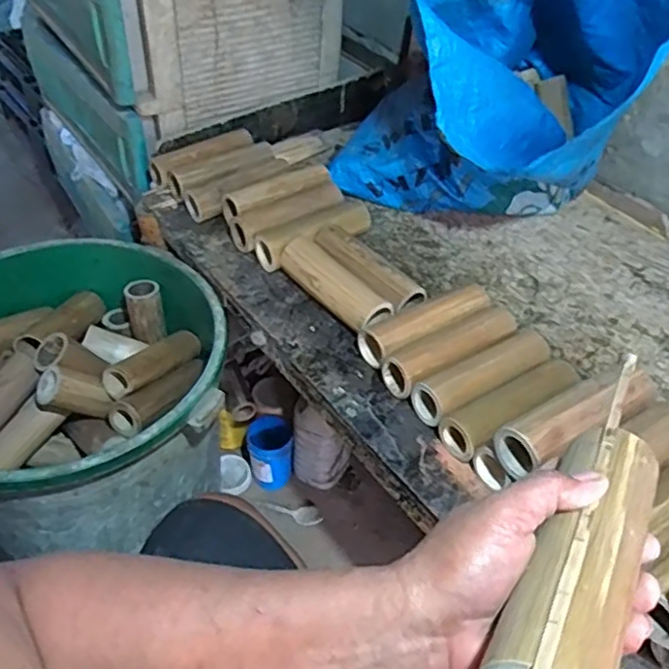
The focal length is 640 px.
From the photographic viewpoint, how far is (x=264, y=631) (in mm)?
315

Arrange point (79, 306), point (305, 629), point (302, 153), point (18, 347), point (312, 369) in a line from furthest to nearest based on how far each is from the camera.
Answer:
1. point (302, 153)
2. point (79, 306)
3. point (18, 347)
4. point (312, 369)
5. point (305, 629)

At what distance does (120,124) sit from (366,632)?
101.1cm

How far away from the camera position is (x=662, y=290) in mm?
979

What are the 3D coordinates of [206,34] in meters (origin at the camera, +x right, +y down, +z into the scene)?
(-0.209, -0.485, 1.037)

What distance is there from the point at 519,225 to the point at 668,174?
251 mm

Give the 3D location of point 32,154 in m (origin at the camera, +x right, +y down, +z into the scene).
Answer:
(-0.984, -0.585, 2.061)

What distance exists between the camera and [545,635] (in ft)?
0.860

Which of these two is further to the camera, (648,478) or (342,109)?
(342,109)

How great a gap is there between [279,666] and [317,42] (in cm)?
109.4

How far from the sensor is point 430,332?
797 millimetres

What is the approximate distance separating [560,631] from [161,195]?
95.9cm

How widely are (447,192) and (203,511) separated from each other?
2.015ft

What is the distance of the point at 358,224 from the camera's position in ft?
3.214

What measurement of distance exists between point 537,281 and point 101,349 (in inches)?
26.39

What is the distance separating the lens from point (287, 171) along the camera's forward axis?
1063 millimetres

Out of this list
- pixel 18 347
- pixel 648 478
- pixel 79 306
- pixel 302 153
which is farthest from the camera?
pixel 302 153

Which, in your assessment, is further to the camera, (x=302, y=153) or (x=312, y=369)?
(x=302, y=153)

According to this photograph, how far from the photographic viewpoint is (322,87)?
4.005 feet

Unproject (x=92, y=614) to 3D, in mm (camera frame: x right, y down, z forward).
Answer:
(-125, 145, 326)

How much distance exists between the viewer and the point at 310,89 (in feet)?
3.978

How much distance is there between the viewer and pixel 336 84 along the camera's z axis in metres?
1.228

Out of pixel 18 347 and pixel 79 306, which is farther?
pixel 79 306
